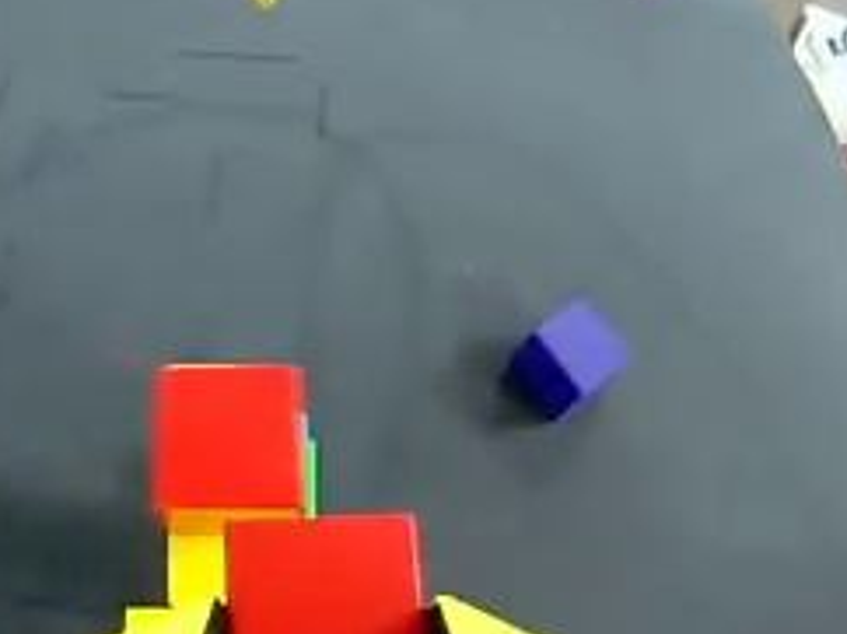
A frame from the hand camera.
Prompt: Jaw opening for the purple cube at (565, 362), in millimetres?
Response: 45 mm.

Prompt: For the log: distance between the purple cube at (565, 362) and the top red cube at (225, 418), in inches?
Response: 6.2 in.

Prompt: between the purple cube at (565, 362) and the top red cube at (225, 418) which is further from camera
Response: The purple cube.

